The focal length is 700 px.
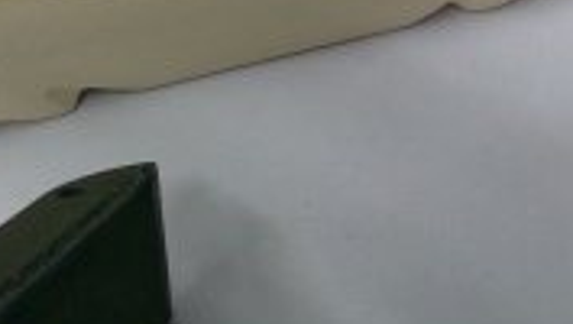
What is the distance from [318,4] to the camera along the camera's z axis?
0.133 meters

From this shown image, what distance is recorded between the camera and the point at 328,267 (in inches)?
5.02

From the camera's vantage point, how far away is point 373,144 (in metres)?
0.136

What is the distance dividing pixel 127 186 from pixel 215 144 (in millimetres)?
54

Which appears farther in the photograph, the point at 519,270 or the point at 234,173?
the point at 234,173

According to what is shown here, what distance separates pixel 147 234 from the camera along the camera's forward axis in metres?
0.093

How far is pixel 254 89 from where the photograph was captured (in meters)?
0.147

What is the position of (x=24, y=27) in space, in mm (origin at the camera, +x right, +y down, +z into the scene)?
(-43, -23, 129)

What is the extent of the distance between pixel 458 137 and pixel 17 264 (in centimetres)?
8.4

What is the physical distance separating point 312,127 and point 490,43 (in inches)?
1.60

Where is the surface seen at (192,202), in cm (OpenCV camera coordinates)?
(-1.7, 0.8, 13.9)

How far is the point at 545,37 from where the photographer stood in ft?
0.453

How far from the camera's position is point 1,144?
155mm

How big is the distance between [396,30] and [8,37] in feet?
0.234

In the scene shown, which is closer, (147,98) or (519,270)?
(519,270)

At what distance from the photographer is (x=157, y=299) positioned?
0.319 feet

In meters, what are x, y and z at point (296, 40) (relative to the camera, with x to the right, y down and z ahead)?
(0.002, -0.024, 0.142)

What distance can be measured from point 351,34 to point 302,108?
0.059 feet

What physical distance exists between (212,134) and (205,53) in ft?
0.052

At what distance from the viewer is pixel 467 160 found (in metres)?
0.130
